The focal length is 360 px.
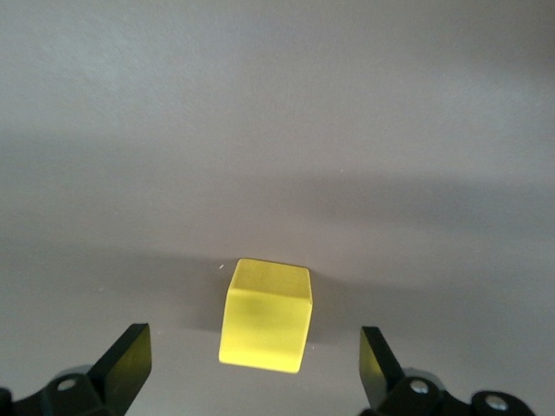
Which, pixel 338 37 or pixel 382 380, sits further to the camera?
pixel 338 37

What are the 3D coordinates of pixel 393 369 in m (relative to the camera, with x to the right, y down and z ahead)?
(0.038, 0.053, 0.115)

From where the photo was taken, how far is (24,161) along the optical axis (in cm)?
23.8

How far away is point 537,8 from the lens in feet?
0.675

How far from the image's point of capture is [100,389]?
0.114 metres

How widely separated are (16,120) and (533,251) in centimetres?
35.6

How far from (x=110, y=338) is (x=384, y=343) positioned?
219 millimetres

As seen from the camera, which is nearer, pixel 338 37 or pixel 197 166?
pixel 338 37

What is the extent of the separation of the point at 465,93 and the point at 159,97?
0.629 feet

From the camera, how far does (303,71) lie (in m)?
0.218

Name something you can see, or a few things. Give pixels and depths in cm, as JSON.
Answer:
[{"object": "cube", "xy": [267, 314], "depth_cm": 20.6}]

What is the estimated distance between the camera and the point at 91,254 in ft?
0.826

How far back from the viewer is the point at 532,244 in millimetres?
240

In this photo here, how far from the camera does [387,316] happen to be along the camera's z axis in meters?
0.256

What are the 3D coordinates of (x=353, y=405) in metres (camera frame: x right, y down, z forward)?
(0.059, 0.153, 0.276)

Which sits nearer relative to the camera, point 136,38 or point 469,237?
point 136,38

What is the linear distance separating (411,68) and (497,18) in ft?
0.185

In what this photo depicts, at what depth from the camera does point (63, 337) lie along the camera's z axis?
26.9 centimetres
